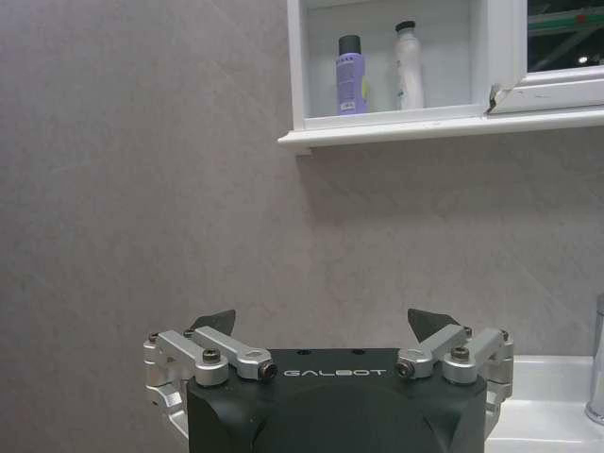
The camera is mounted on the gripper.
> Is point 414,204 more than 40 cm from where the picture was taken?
yes
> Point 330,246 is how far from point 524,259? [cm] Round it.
32 cm
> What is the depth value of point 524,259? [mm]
604 mm
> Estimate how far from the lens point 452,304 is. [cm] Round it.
63 cm
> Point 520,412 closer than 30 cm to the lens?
no
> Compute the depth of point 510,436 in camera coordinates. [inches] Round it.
21 in
